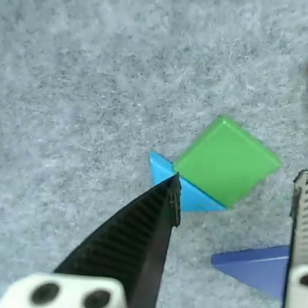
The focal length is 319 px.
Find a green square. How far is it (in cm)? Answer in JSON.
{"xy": [226, 158], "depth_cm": 14.3}
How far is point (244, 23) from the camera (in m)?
0.12
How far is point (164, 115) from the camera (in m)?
0.14
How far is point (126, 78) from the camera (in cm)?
12.9
